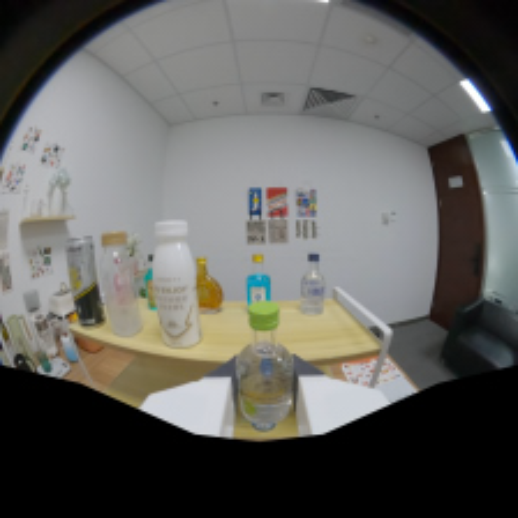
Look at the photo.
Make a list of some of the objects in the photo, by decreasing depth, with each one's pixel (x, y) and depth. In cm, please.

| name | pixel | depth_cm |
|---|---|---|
| colorful poster | [255, 227] | 199.2 |
| colorful poster | [276, 197] | 195.2 |
| colorful poster | [255, 193] | 194.9 |
| colorful poster | [306, 200] | 194.8 |
| blue liquid bottle | [257, 280] | 30.6 |
| clear bottle with blue cap | [313, 285] | 30.1 |
| clear bottle with tan cap | [123, 313] | 21.5 |
| white bottle | [174, 269] | 20.0 |

